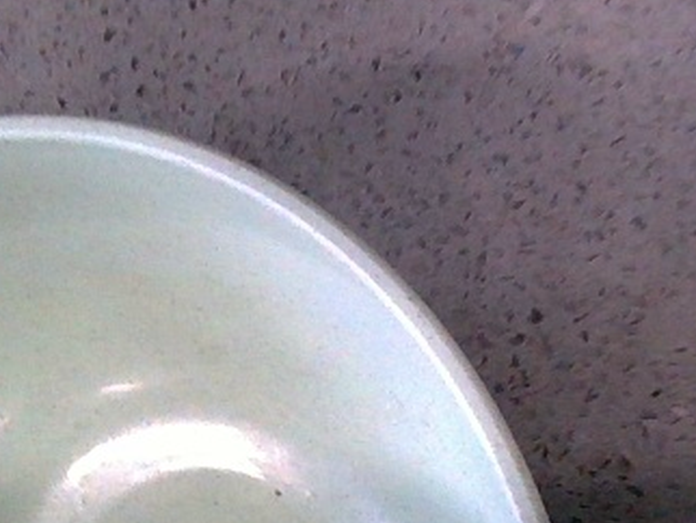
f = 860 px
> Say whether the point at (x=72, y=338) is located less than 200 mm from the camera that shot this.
yes
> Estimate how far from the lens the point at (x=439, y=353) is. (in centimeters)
8.3
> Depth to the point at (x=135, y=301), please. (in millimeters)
133
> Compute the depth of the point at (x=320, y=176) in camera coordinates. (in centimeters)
17.0
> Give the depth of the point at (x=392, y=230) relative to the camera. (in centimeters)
16.3
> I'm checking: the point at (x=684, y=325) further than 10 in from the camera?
no
